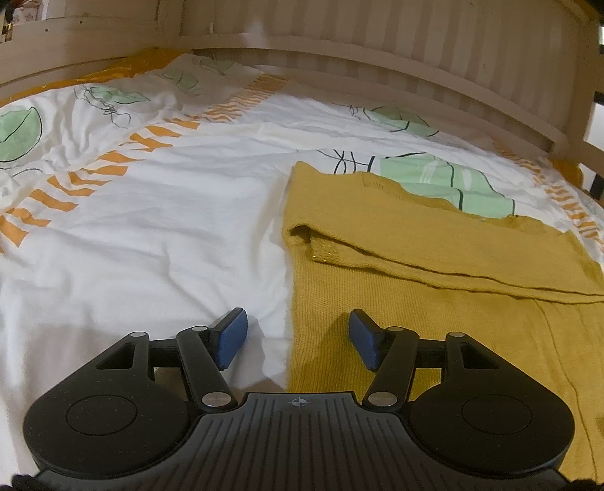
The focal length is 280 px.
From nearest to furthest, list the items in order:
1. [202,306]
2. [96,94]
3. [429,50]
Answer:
1. [202,306]
2. [96,94]
3. [429,50]

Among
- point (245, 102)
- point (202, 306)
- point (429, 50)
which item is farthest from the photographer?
point (429, 50)

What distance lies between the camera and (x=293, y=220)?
0.628 feet

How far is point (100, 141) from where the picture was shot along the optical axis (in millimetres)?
323

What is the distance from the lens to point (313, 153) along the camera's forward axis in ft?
1.113

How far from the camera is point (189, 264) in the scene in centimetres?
15.4

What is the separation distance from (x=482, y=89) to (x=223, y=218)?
1.180 meters

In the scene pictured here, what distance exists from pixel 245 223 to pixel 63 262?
13.2cm

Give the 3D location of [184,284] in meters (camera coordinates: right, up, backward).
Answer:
(-0.062, -0.018, -0.142)

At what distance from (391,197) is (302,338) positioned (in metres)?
0.194

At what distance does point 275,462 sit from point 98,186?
285mm

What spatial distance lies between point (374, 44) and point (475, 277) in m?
1.052

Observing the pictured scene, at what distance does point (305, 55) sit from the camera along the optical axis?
893 mm

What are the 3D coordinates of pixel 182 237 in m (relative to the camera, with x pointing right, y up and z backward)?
(-0.075, 0.010, -0.172)

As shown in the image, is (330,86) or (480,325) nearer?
(480,325)

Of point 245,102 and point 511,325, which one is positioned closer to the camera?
point 511,325

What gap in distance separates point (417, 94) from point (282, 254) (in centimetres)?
107.2

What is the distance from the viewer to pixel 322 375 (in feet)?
0.362

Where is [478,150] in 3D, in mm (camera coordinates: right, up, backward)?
(499, 280, -628)

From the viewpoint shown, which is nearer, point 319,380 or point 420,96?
point 319,380

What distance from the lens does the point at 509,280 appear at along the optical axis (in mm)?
177

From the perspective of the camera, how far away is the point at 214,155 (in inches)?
11.97

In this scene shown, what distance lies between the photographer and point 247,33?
0.852m
